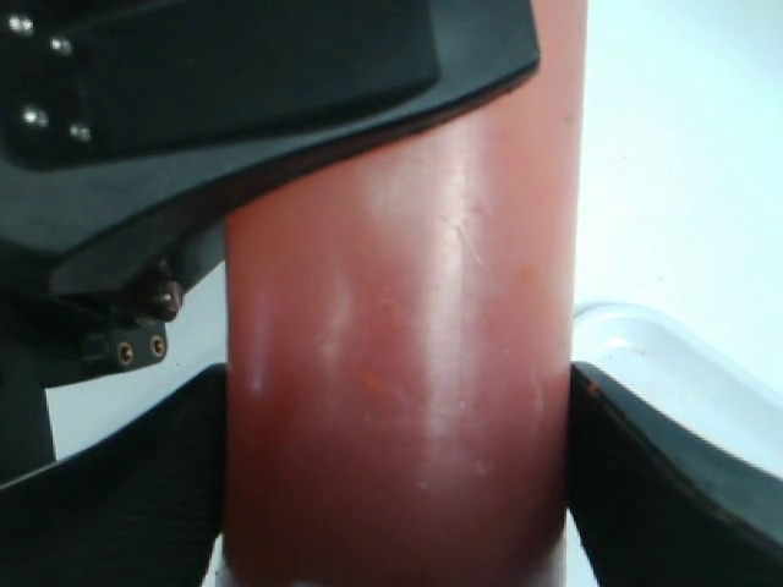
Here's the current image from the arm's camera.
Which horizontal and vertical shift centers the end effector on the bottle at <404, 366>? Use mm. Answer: In the plane perpendicular to the gripper's axis, the tool must move to align with the bottle at <404, 366> by 0 mm to the right and 30 mm up.
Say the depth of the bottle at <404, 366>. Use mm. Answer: The depth of the bottle at <404, 366> is 86 mm.
